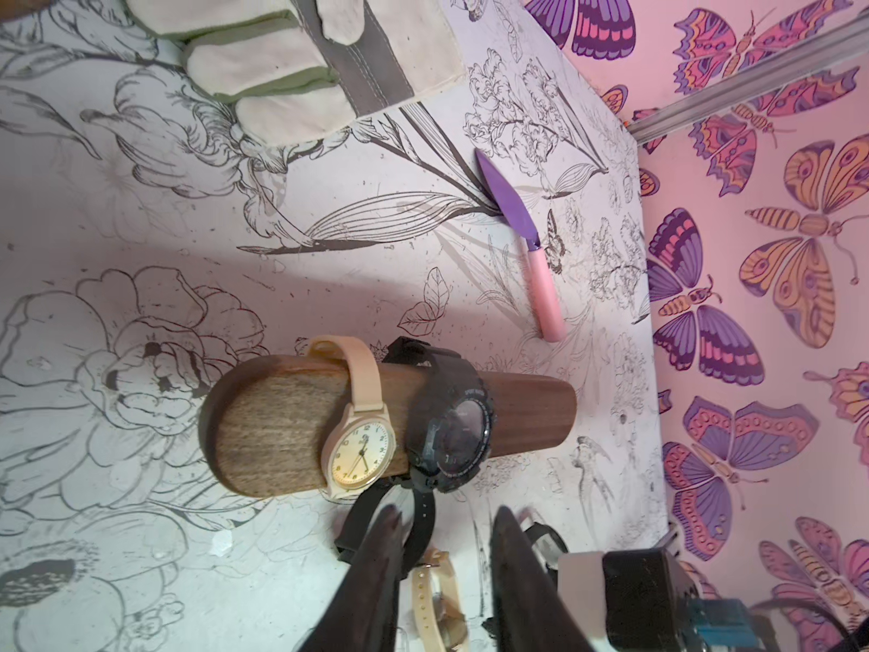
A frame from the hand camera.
If the chunky black watch at (453, 441) were picked up and set down at the stand at (273, 430), it would have traveled across the image to the left.
The cream watch at (360, 452) is out of line with the gripper, and to fix that it must be moved in the image to the right.
